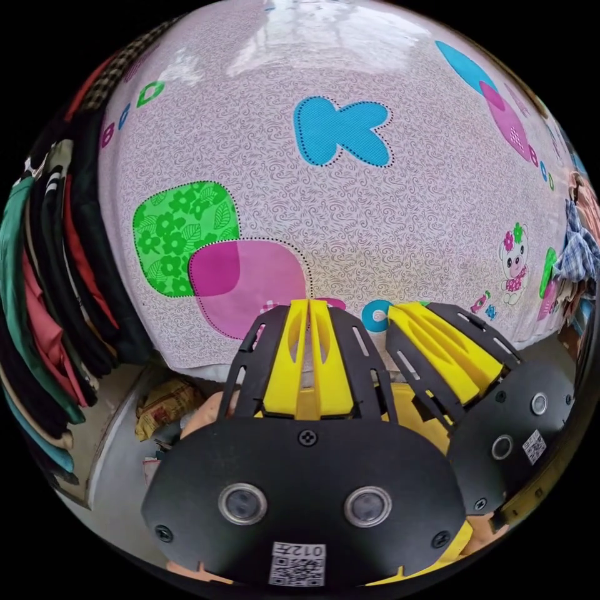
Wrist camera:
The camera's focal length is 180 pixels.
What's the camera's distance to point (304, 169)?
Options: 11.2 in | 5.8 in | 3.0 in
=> 5.8 in
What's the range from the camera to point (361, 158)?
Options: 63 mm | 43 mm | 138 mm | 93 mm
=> 138 mm
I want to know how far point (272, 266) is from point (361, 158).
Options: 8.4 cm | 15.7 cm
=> 15.7 cm
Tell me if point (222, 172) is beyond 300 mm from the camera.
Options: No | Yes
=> No
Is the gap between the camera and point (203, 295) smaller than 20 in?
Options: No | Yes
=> Yes
